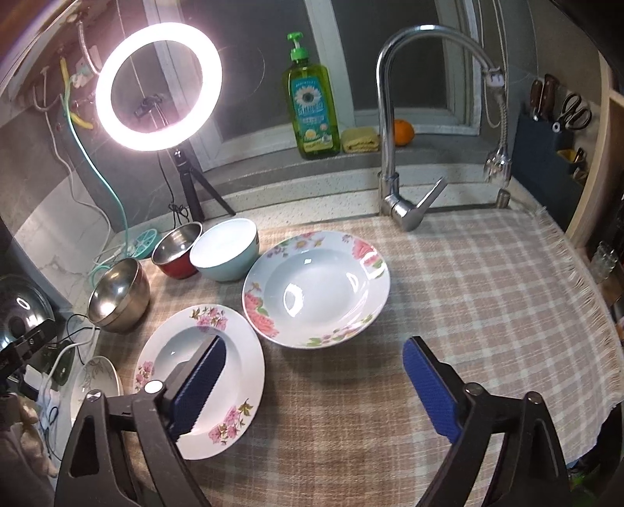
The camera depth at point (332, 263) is 331 mm.
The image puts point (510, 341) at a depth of 211 mm.
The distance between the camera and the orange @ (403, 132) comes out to 429 mm.
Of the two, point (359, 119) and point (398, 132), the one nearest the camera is point (398, 132).
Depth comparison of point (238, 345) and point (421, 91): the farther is point (421, 91).
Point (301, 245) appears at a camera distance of 344 mm.
